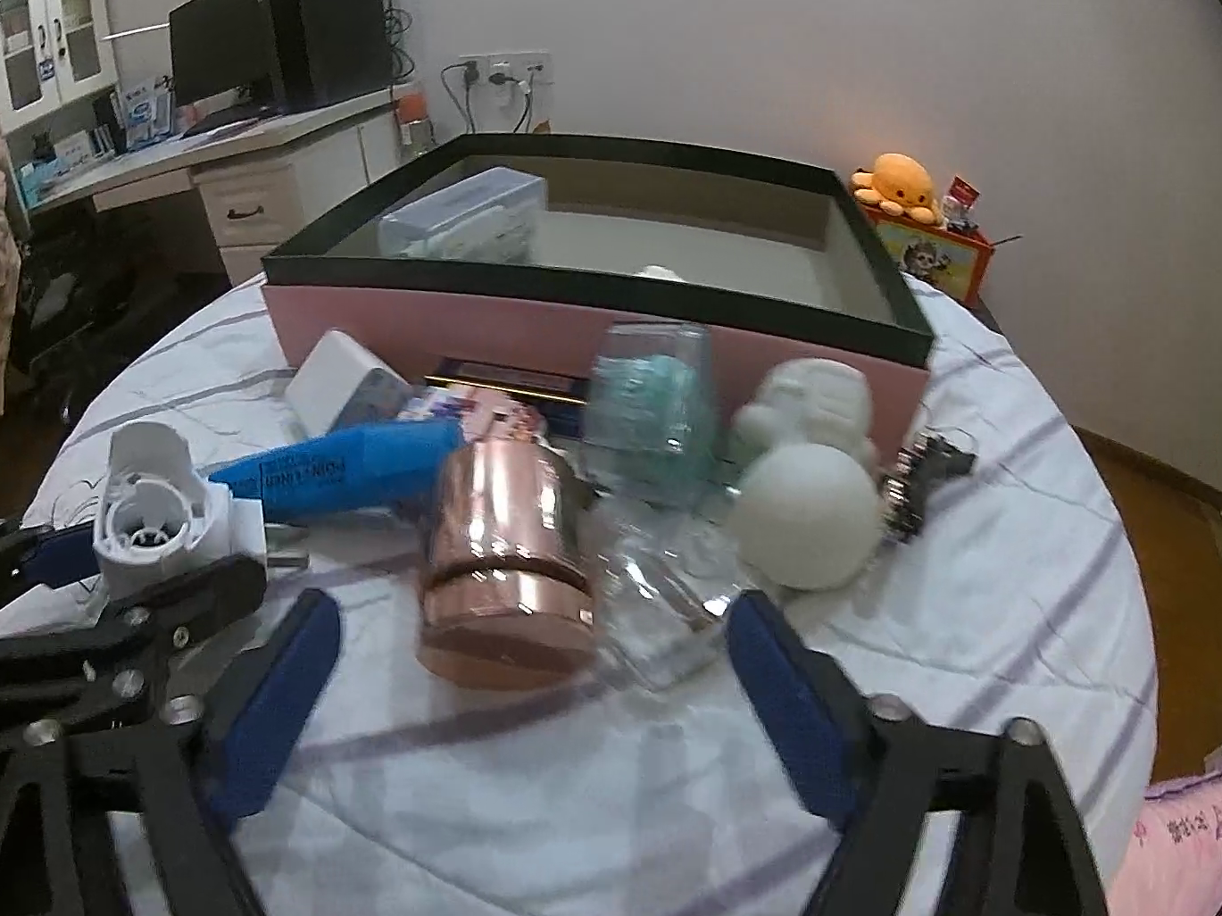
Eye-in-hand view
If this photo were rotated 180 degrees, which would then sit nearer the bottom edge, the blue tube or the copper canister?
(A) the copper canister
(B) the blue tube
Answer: B
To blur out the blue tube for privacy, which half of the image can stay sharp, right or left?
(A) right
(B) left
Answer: A
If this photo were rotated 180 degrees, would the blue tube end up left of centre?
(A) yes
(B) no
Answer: B
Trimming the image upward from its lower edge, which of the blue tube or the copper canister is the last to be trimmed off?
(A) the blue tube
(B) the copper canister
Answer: A
